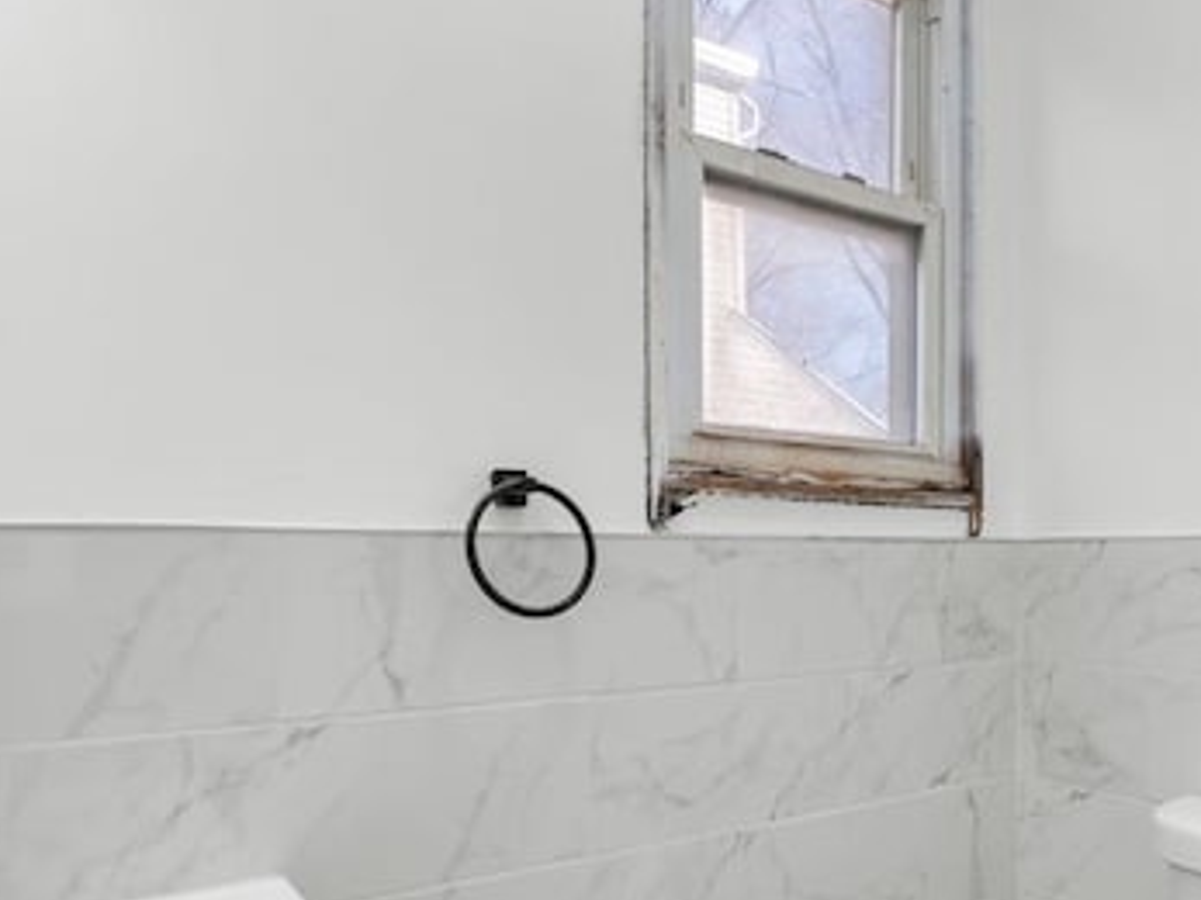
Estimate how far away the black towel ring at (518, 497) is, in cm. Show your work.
Edges: (524, 469), (524, 619)
Real size: about 17.7 cm
Size in pixels = 619 - 469 = 150 px
Focal length: about 1000 px
Depth = focal length * real size / size in pixels = 1000 * 17.7 / 150 = 118.0 cm
